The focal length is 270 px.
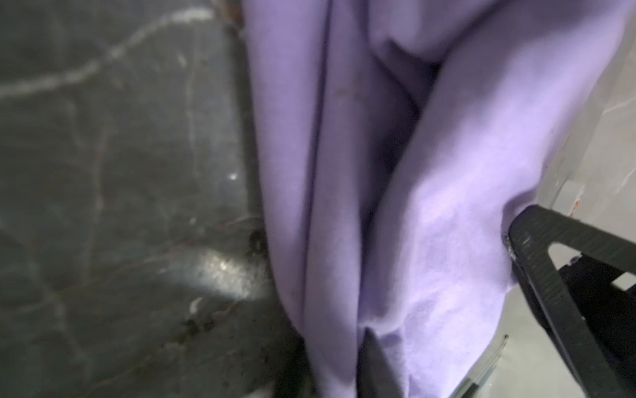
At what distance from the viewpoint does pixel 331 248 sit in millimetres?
67

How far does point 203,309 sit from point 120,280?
19 mm

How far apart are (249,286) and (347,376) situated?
0.034 meters

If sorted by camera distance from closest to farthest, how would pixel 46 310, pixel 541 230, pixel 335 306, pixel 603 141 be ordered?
pixel 46 310 → pixel 335 306 → pixel 541 230 → pixel 603 141

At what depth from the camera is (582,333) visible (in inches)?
3.41

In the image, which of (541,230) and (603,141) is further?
(603,141)

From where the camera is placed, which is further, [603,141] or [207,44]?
[603,141]

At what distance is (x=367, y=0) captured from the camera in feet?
0.175

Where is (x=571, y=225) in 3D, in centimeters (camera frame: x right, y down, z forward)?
(9.5, 0.9, 9.4)

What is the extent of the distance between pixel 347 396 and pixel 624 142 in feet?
2.394

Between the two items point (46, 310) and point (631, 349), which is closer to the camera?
point (46, 310)

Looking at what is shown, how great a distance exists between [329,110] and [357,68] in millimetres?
10

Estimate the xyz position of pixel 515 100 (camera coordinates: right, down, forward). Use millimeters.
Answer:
(44, -21, 57)

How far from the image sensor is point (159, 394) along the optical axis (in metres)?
0.068

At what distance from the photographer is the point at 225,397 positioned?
8.2 centimetres

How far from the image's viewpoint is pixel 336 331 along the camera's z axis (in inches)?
2.77

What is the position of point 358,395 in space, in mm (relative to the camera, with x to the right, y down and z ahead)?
(11, 46, 68)

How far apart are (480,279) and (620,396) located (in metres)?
0.050

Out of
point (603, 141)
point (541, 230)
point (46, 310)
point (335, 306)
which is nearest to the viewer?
point (46, 310)

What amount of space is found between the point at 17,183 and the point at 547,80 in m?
0.097

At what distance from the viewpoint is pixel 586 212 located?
0.511 m

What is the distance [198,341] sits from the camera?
6.9cm

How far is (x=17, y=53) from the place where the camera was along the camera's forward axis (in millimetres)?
38
